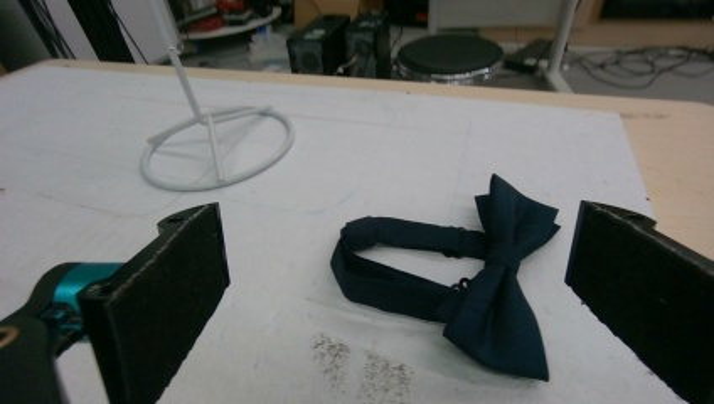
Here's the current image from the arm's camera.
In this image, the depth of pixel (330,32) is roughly 1.565 meters.
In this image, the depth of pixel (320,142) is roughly 0.329 meters.
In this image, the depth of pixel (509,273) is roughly 0.181 meters.
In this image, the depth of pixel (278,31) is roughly 2.840 meters.
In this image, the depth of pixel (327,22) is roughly 1.674 meters.
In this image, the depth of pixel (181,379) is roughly 0.173 meters.
